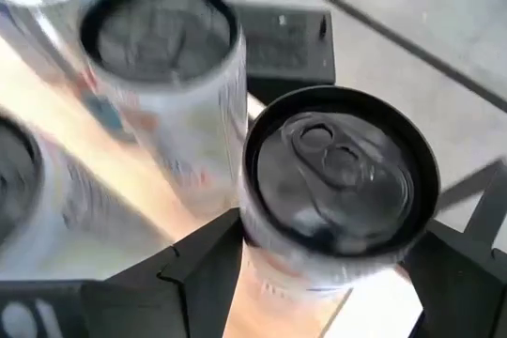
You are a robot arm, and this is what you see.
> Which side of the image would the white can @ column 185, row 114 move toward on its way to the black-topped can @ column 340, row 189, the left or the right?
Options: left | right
right
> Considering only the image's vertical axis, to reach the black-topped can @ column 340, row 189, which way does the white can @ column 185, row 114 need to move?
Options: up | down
down
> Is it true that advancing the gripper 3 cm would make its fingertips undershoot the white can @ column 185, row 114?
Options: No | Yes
No
